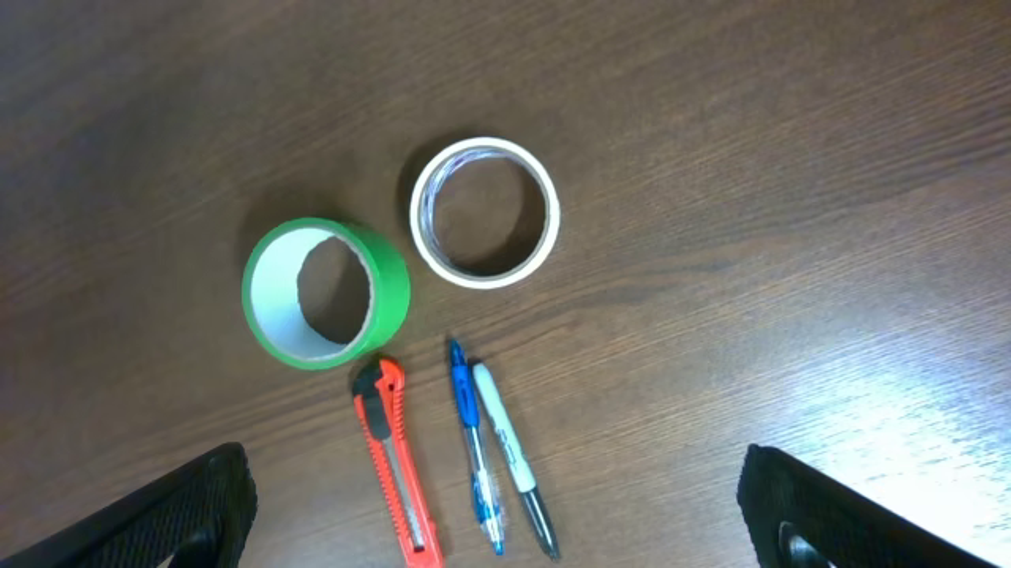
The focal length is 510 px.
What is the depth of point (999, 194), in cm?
28.8
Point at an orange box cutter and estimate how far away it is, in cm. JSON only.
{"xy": [376, 388], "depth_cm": 33.9}
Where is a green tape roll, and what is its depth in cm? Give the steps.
Pixel: (286, 333)
Opposite edges: (242, 293), (409, 293)
Apparent size = 409 − 242 = 167 px
True size ≈ 10.0 cm
Depth = focal length × true size ÷ apparent size = 510 × 10.0 ÷ 167 = 30.5 cm
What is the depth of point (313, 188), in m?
0.35
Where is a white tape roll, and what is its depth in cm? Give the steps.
Pixel: (479, 149)
Opposite edges: (409, 213), (559, 213)
Apparent size = 559 − 409 = 150 px
True size ≈ 9.1 cm
Depth = focal length × true size ÷ apparent size = 510 × 9.1 ÷ 150 = 30.9 cm
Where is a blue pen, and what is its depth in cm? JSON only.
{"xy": [482, 483], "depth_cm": 33.5}
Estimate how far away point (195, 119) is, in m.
0.36
